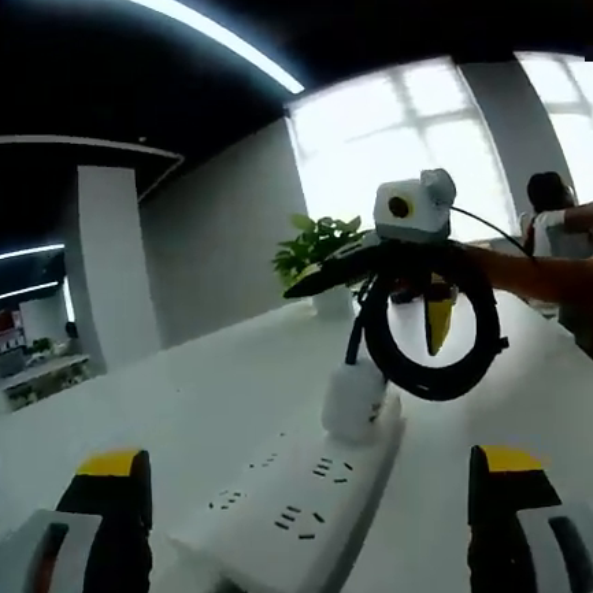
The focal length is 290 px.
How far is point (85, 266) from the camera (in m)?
2.018
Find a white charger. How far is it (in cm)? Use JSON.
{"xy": [355, 403], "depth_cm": 18.0}
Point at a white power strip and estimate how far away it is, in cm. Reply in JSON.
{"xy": [303, 500], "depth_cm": 13.9}
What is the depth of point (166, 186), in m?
3.107
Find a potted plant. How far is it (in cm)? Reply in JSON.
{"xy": [318, 248], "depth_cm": 95.6}
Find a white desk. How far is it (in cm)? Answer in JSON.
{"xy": [195, 399], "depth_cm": 43.1}
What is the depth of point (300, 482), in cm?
15.3
